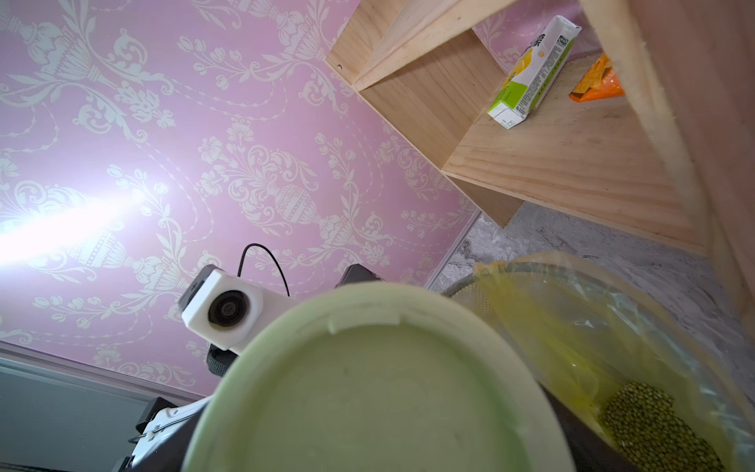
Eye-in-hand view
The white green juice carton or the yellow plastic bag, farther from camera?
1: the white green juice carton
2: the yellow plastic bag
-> 1: the white green juice carton
